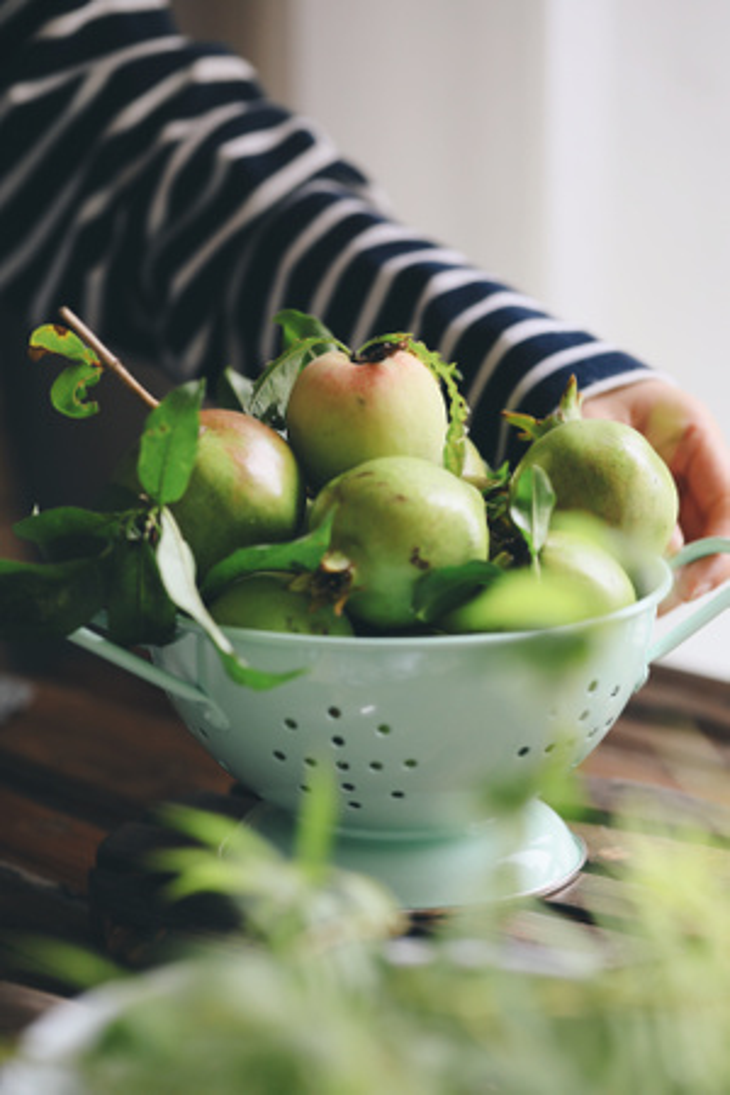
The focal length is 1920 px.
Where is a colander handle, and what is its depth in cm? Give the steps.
Location: (149, 672)
Opposite edges: (74, 631), (229, 723)
Size in pixels = sqrt((229 - 74)**2 + (723 - 631)**2) = 180 px
True size ~ 7.6 cm
Distance from the camera = focal length * true size / size in pixels = 1920 * 7.6 / 180 = 81.1 cm
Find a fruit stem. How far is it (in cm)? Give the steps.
Location: (108, 356)
Opposite edges: (62, 307), (154, 407)
Size in pixels = sqrt((154 - 62)**2 + (407 - 307)**2) = 136 px
True size ~ 6.2 cm
Distance from the camera = focal length * true size / size in pixels = 1920 * 6.2 / 136 = 87.5 cm
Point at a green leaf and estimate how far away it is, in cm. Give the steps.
Location: (195, 609)
Opposite edges: (161, 512), (261, 689)
Size in pixels = sqrt((261 - 161)**2 + (689 - 512)**2) = 203 px
True size ~ 8.1 cm
Distance from the camera = focal length * true size / size in pixels = 1920 * 8.1 / 203 = 76.6 cm
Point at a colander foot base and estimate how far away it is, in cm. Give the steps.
Location: (453, 857)
Opposite edges: (246, 823), (582, 865)
Size in pixels = sqrt((582 - 246)**2 + (865 - 823)**2) = 339 px
True size ~ 14.5 cm
Distance from the camera = focal length * true size / size in pixels = 1920 * 14.5 / 339 = 82.1 cm
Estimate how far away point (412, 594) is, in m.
0.775
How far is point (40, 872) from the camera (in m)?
0.919
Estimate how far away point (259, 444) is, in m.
0.840
